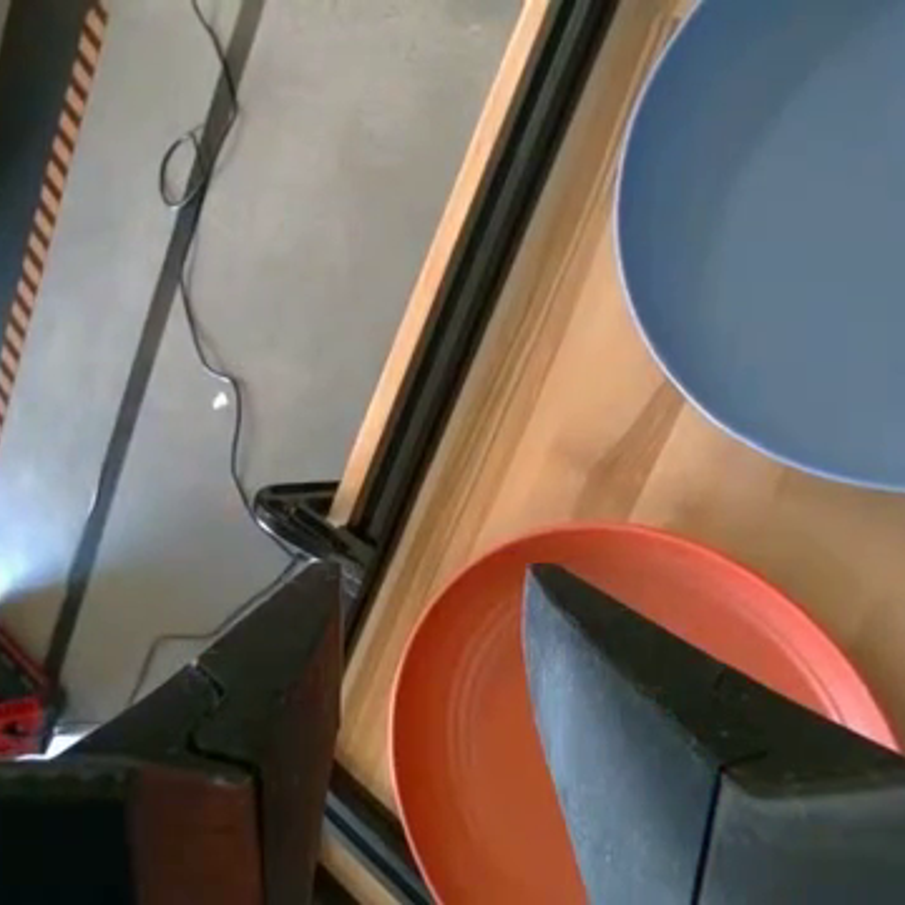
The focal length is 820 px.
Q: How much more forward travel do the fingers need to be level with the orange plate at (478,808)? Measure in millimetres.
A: Roughly 183 mm
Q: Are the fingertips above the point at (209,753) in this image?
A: Yes
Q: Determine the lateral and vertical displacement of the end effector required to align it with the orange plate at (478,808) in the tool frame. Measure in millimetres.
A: 37 mm right, 207 mm down
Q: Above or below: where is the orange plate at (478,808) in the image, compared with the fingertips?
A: Below
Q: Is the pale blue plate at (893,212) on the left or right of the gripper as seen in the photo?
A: Right
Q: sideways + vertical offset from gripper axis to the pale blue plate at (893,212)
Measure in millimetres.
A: 164 mm right, 41 mm up
